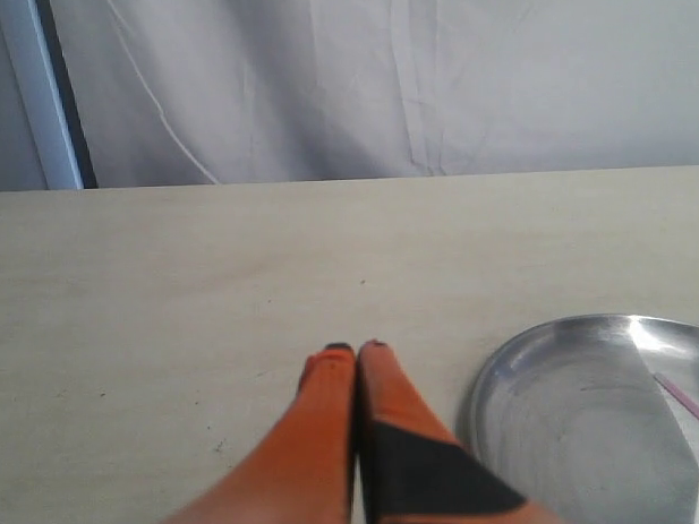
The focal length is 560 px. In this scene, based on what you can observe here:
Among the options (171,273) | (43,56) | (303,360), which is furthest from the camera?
(43,56)

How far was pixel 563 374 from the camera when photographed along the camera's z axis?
38.0 centimetres

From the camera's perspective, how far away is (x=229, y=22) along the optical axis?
2.002 ft

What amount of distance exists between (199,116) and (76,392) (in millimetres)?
391

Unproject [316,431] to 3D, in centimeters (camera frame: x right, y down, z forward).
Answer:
(-0.5, 2.4, 8.2)

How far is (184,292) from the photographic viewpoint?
1.513 ft

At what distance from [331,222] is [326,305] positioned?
14.1 cm

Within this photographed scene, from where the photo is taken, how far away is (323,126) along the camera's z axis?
0.676 metres

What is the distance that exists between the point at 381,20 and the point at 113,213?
1.177ft

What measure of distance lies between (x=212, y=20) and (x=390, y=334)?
16.38 inches

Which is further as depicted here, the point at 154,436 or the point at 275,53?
the point at 275,53

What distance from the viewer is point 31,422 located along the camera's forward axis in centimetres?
34.6

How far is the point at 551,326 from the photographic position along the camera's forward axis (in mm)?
403

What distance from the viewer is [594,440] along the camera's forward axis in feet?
1.101

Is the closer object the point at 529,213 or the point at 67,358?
the point at 67,358

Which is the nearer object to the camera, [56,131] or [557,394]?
[557,394]

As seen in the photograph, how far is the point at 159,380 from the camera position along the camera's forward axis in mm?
377

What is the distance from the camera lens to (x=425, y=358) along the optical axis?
39.4 centimetres

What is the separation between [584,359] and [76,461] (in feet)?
1.071

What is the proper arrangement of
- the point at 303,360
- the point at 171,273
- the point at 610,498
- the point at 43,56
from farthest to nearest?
the point at 43,56
the point at 171,273
the point at 303,360
the point at 610,498

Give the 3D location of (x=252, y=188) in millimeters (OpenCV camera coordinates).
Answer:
(-112, -85, 636)

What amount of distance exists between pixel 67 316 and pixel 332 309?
0.203 metres

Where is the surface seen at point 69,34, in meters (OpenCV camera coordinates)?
(-0.308, -0.251, 0.608)
